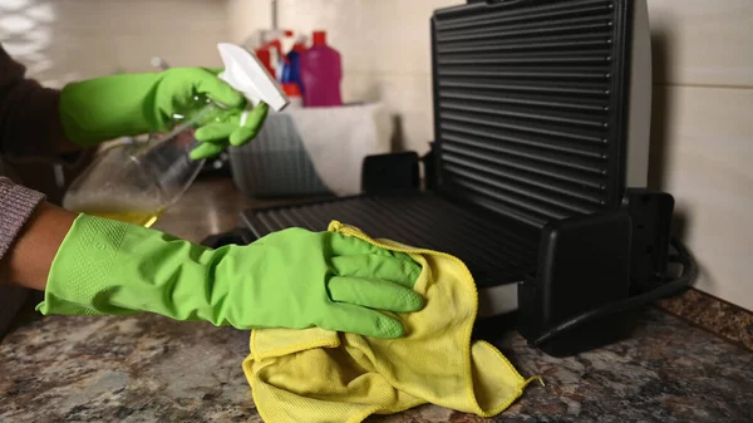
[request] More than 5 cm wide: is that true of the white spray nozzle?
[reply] nope
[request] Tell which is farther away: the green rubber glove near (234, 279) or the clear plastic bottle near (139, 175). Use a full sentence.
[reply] Out of the green rubber glove near (234, 279) and the clear plastic bottle near (139, 175), the one further from the camera is the clear plastic bottle.
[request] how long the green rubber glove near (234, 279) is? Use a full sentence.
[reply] Measured end to end, the green rubber glove near (234, 279) is approximately 26.1 cm.
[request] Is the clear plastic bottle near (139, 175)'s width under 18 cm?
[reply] yep
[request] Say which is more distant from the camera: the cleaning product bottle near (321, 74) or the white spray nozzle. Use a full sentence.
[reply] Between the white spray nozzle and the cleaning product bottle near (321, 74), the one that lies farther from the camera is the cleaning product bottle.
